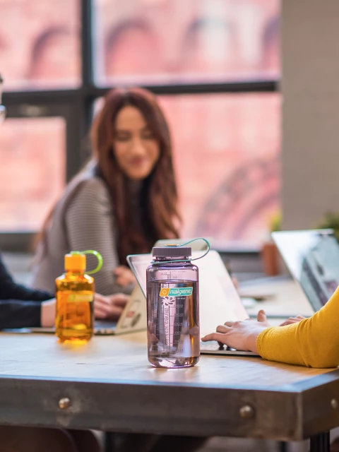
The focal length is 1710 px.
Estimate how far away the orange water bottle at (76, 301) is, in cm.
327.7
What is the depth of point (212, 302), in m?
3.252
